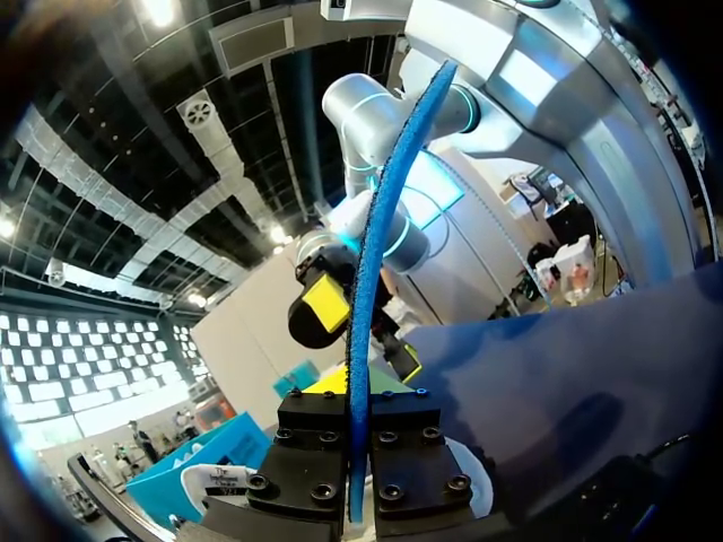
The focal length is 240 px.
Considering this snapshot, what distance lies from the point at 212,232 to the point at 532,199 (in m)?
6.350

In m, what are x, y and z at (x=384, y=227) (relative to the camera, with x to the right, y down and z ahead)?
(0.008, -0.015, 0.073)

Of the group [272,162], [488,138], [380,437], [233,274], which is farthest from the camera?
[233,274]

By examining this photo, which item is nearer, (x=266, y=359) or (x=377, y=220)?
(x=377, y=220)

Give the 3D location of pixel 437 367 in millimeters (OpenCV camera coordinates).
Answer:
(165, 193, 463)

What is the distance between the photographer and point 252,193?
4452mm

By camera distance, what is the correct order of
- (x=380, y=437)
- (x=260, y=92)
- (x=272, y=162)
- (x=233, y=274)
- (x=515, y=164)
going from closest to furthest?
1. (x=380, y=437)
2. (x=515, y=164)
3. (x=260, y=92)
4. (x=272, y=162)
5. (x=233, y=274)

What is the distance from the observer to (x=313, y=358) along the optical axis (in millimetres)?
2115

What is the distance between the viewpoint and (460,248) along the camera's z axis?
2252 millimetres

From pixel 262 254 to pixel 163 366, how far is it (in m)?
4.265

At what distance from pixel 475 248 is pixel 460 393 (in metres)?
2.241

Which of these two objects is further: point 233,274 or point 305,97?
point 233,274

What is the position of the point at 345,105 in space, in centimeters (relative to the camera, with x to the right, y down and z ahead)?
(-2.5, -29.8, 33.8)

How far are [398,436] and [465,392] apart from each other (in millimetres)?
305

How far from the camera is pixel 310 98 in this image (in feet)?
10.752

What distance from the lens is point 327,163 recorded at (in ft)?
16.526

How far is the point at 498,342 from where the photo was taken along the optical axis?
36.1cm

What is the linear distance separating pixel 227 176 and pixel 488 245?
4398 mm

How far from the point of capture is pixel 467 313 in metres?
2.189

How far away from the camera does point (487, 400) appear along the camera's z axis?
246 millimetres

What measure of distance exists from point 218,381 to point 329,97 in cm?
277.0

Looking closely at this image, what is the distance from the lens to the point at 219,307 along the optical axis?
2220mm

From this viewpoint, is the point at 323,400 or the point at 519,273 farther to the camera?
the point at 519,273
